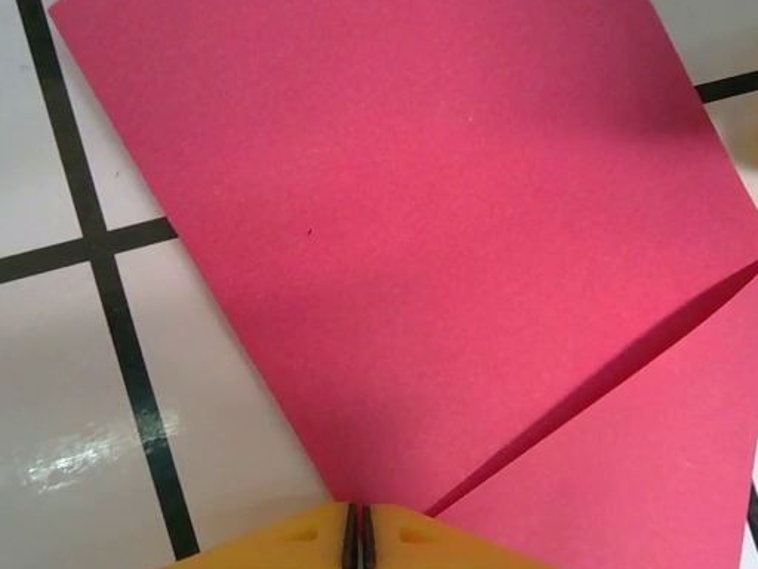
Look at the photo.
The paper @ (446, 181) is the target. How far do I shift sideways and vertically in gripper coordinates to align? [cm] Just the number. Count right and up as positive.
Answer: (+1.5, +4.7)
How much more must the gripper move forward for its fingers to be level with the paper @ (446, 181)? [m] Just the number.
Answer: 0.037
